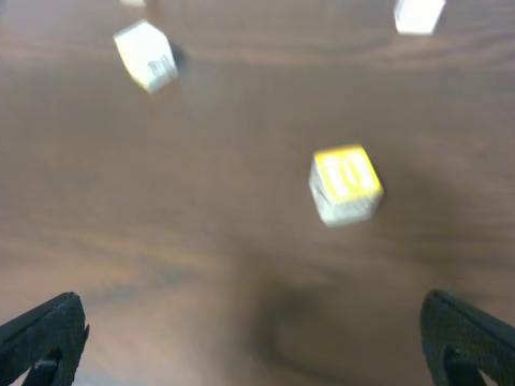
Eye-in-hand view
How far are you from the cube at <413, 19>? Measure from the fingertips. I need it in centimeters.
It measures 30.5 cm.
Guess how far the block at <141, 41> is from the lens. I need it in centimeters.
26.6 cm.
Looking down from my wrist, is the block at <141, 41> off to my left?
Yes
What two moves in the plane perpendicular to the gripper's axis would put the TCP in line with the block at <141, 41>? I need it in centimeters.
It's 8.3 cm to the left and 6.6 cm up.
